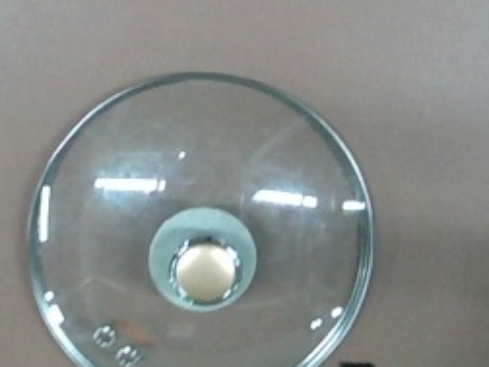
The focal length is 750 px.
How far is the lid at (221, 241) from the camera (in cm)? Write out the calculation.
Actual span: about 24.0 cm
Endpoints: (30, 241), (371, 241)
Span in the image = 371 - 30 = 341 px
Distance from the camera = focal length * actual span / span in the image = 750 * 24.0 / 341 = 52.8 cm
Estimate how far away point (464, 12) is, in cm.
51.6
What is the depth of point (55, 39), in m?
0.514
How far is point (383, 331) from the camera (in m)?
0.537
